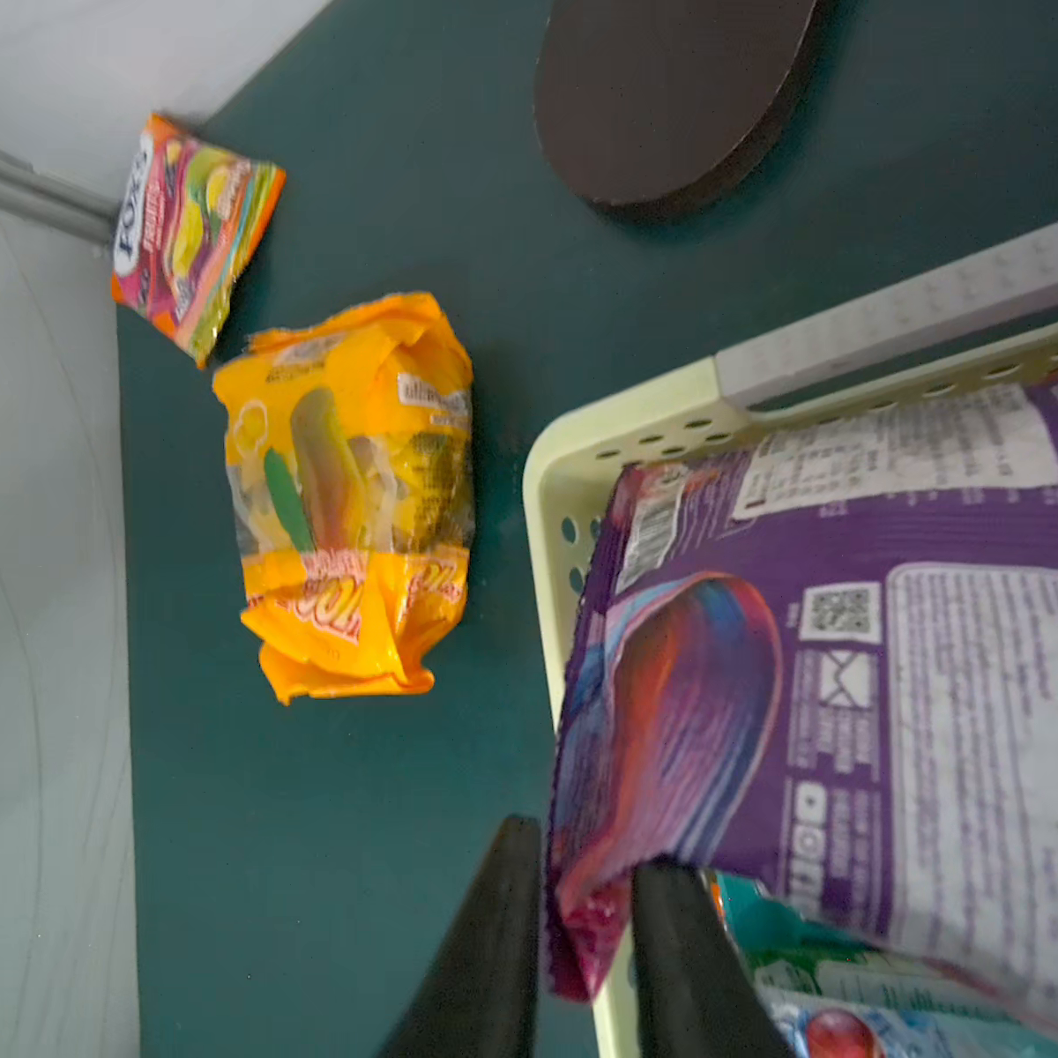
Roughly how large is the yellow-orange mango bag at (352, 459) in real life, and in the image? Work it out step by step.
Real size ~ 16.5 cm
Edge pixels: (335, 317), (381, 693)
Apparent size = sqrt((381 - 335)**2 + (693 - 317)**2) = 379 px
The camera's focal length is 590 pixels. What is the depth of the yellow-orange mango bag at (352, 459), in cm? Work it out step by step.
Depth = focal length * real size / apparent size = 590 * 16.5 / 379 = 25.7 cm
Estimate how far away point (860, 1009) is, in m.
0.144
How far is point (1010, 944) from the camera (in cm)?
7.5
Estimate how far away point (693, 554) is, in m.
0.138
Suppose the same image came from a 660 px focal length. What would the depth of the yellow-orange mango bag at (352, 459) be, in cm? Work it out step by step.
Depth = focal length * real size / apparent size = 660 * 16.5 / 379 = 28.7 cm
